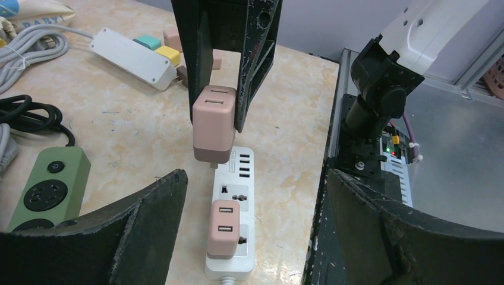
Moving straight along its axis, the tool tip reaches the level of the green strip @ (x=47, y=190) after 5 centimetres.
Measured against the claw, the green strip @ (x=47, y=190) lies left.
